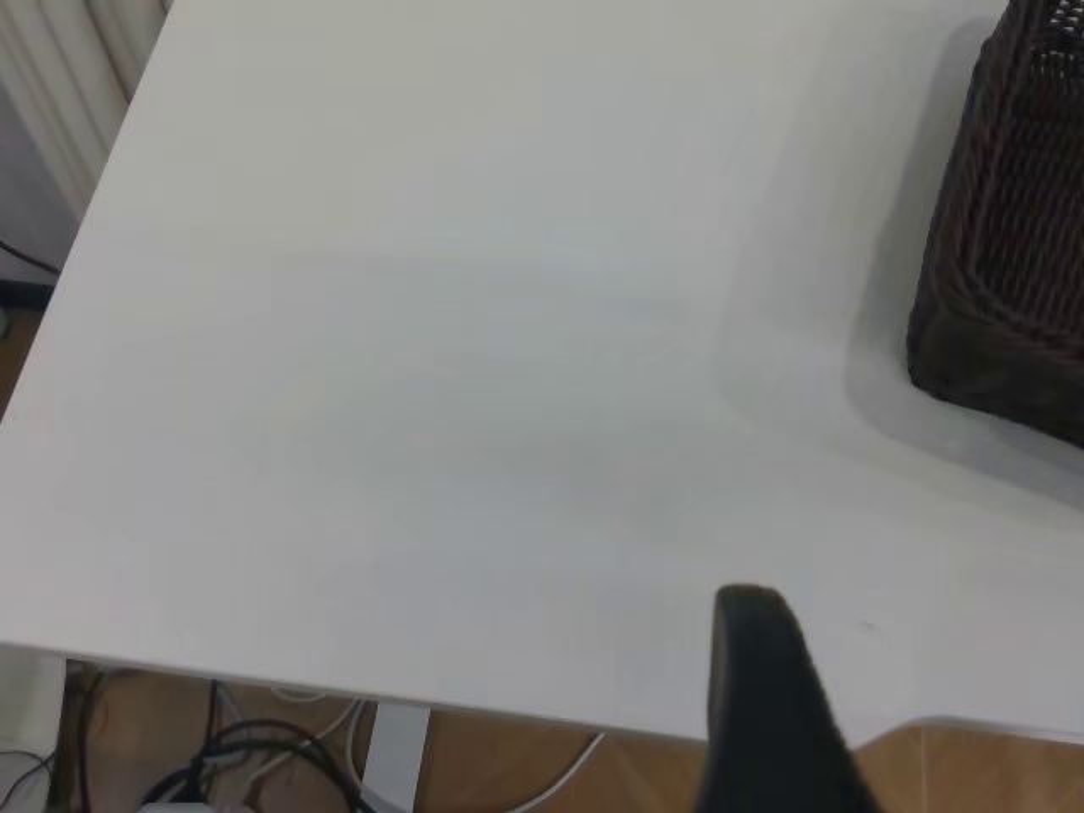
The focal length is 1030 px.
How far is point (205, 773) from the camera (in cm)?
131.6
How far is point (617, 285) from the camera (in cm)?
56.1
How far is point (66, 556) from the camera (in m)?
0.48
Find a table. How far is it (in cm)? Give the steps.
Location: (425, 341)
Endpoints: (24, 371), (903, 371)
Size in the image = 903 - 24 = 879 px
True size ~ 44.7 cm
Depth = focal length * true size / size in the image = 1030 * 44.7 / 879 = 52.4 cm
